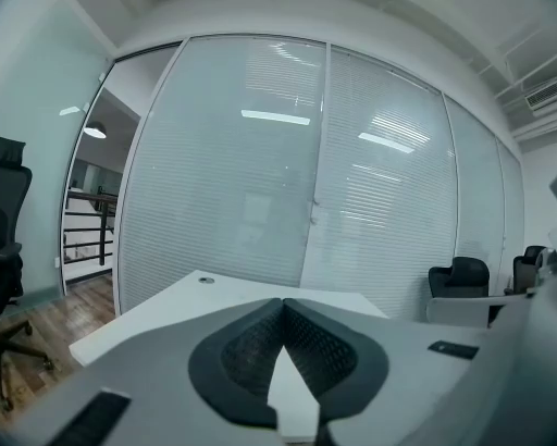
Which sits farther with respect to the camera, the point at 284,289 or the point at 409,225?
the point at 409,225

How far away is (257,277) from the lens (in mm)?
763

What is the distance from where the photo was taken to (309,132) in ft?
2.527

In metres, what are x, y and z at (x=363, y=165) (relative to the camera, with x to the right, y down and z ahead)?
(0.452, -0.299, 0.778)

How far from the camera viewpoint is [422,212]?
0.794m

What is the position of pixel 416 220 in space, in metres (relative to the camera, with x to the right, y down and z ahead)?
(0.802, -0.007, 0.792)

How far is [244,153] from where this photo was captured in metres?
0.759

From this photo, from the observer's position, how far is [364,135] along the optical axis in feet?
2.555

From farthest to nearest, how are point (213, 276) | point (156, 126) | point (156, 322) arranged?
point (156, 126), point (213, 276), point (156, 322)

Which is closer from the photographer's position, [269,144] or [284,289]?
[284,289]

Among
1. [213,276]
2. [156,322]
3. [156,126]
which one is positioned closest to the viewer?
[156,322]

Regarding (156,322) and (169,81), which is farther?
(169,81)

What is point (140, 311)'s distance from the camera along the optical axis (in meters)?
0.313

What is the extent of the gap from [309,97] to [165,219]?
1.026 m

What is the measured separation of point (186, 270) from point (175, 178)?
472 millimetres

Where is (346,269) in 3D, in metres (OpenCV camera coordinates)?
(0.340, 0.234, 0.775)

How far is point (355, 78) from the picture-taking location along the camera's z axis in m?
0.780

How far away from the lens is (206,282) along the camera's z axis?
0.591 m

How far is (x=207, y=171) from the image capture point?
754 mm

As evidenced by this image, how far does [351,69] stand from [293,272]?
1.332m

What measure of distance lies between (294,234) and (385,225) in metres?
0.497

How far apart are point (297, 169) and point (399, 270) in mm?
798

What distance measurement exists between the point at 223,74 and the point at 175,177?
0.705m
